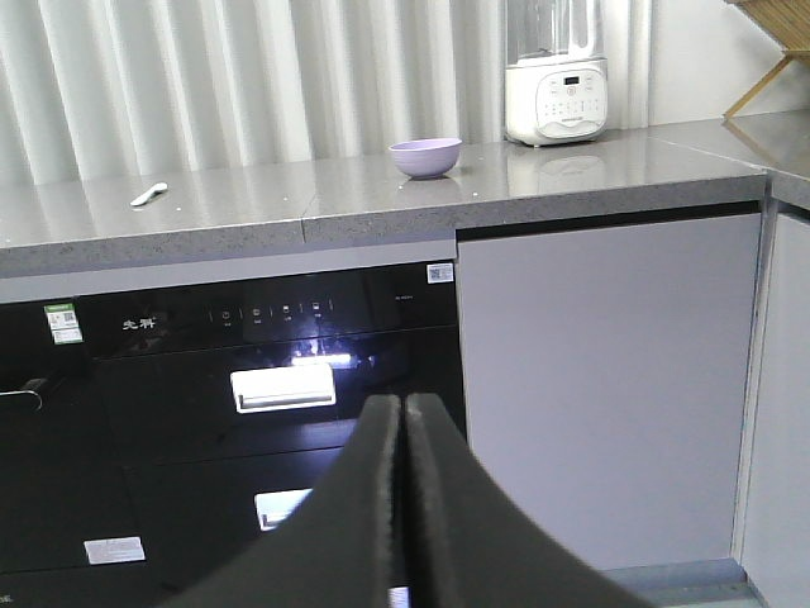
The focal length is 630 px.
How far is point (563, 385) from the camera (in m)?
1.055
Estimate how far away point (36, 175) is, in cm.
156.0
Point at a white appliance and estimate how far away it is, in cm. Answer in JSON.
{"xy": [554, 47], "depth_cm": 136.2}
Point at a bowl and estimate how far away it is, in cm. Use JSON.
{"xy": [423, 158], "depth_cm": 110.3}
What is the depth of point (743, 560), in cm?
114.0
